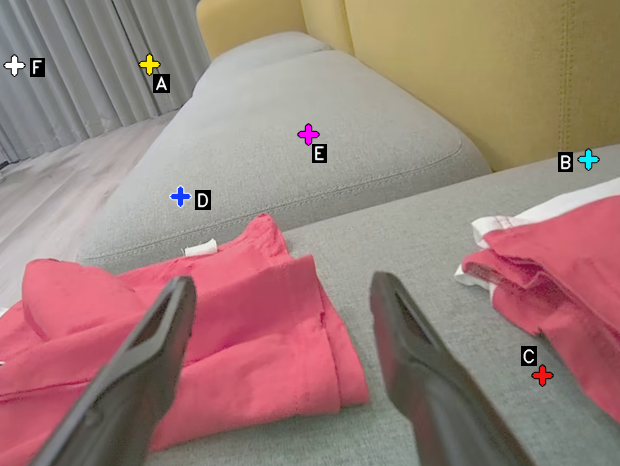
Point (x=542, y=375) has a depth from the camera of 176 mm.
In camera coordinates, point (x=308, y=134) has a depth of 606 mm.
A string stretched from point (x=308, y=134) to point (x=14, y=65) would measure 3622 mm.
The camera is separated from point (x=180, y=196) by 557 mm.
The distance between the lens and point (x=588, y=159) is 361 mm.
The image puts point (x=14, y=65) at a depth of 3181 mm.
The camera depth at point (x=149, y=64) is 3315 mm.
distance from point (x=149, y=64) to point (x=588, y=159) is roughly 3524 mm
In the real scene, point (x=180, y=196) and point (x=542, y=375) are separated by 475 mm, point to point.
